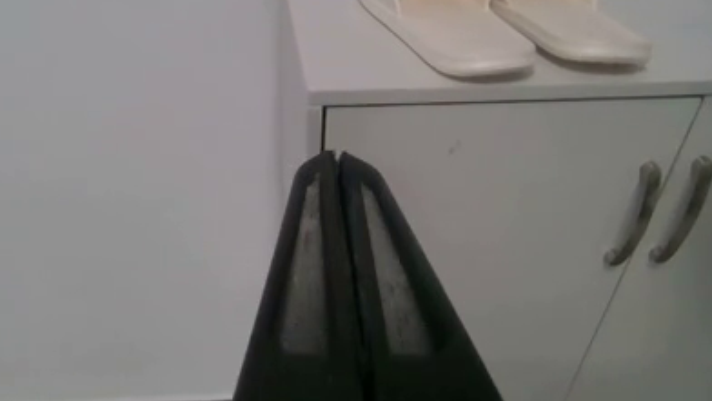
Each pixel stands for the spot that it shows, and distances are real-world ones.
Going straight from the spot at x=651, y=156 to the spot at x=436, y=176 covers 14 centimetres.
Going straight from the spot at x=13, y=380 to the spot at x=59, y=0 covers 53 centimetres.
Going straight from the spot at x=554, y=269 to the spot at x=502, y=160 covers 12 centimetres.
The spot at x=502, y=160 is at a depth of 38 centimetres.
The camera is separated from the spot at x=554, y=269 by 45 centimetres.
